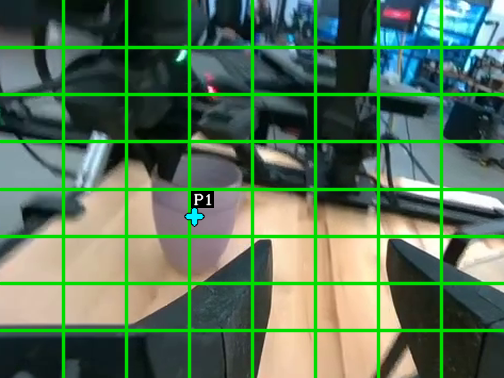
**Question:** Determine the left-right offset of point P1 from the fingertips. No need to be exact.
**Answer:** 114 mm to the left

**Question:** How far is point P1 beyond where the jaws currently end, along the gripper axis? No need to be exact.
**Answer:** around 208 mm

